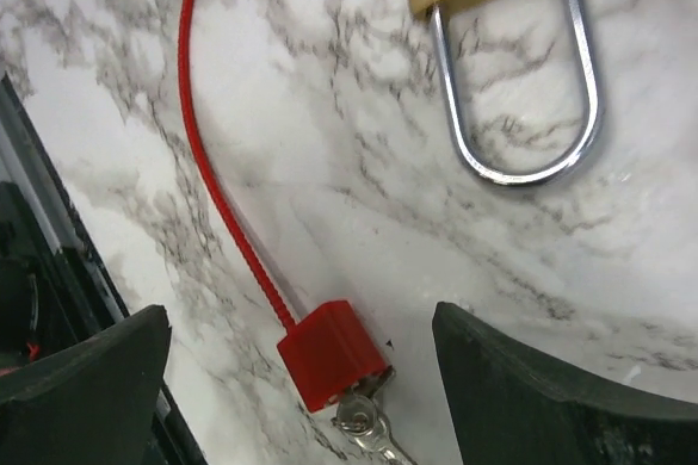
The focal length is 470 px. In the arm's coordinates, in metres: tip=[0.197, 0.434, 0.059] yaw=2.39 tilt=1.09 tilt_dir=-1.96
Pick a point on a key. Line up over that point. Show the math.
Key: pixel (374, 428)
Spot straight below the gripper: (347, 314)
Error right in the image ≈ 0.003 m
Error up in the image ≈ -0.043 m
Image right, in the arm's axes = (cos(yaw), sin(yaw)) = (cos(2.39), sin(2.39)) = (-0.731, 0.683)
Image up, in the arm's axes = (-sin(yaw), cos(yaw)) = (-0.683, -0.731)
Move = error right × image right + error up × image up = 0.003 × (-0.731, 0.683) + (-0.043) × (-0.683, -0.731) = (0.027, 0.033) m
New position = tip + move = (0.197, 0.434) + (0.027, 0.033) = (0.224, 0.467) m
Distance to move = √(0.027² + 0.033²) = 0.043 m
Lined up before moving (within 0.02 m)? 0.043 ≥ 0.02, so no
